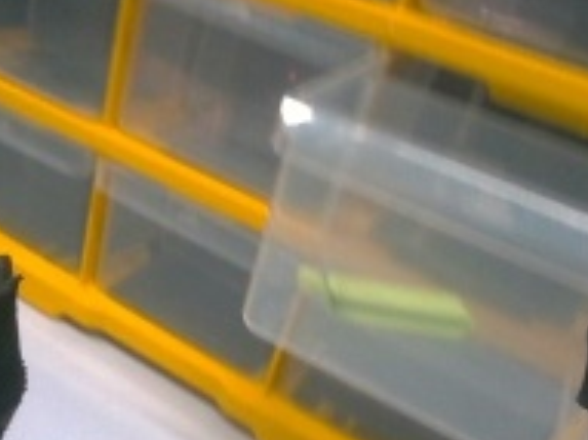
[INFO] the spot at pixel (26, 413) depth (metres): 0.308
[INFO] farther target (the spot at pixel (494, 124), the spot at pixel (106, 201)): spot at pixel (106, 201)
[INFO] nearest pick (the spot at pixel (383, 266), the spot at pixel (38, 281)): spot at pixel (383, 266)
